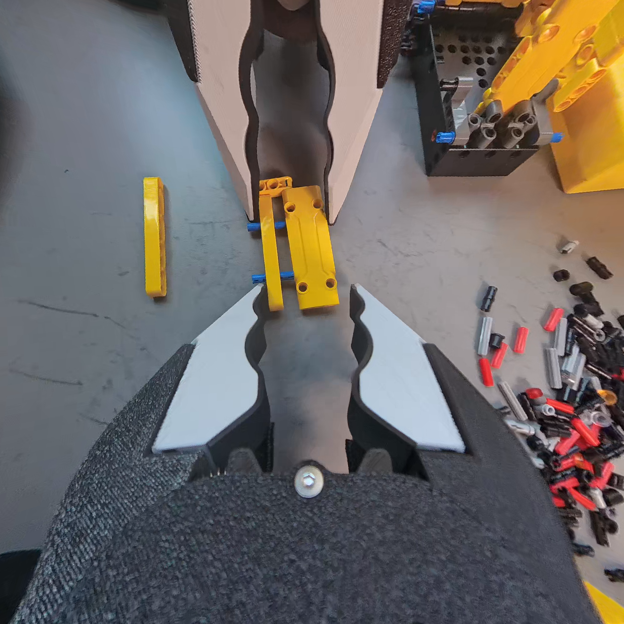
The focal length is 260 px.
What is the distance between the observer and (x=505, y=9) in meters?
0.159

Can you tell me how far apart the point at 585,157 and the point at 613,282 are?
0.278 ft

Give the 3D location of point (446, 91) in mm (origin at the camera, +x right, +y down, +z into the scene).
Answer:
(80, -130, 155)

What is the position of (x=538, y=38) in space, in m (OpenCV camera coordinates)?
(0.097, -0.117, 0.112)

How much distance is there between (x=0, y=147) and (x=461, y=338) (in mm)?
298

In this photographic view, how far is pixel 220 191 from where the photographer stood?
16.2 centimetres

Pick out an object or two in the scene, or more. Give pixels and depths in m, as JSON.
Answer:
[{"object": "thin beam", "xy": [271, 250], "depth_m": 0.151}, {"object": "flat holed panel", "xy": [312, 250], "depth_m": 0.152}, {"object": "yellow block", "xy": [591, 152], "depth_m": 0.145}]

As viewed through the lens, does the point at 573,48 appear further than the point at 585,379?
No

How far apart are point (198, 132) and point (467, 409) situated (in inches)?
8.05

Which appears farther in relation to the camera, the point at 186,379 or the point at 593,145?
the point at 593,145

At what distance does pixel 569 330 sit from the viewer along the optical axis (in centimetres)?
16.2

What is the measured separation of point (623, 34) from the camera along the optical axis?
0.378 feet

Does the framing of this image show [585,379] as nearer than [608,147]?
No

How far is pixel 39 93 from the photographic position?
0.162 m

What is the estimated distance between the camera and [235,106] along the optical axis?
0.118 m

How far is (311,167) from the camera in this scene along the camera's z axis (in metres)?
0.169

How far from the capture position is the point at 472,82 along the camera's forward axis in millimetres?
139

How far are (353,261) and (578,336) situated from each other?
0.145 metres
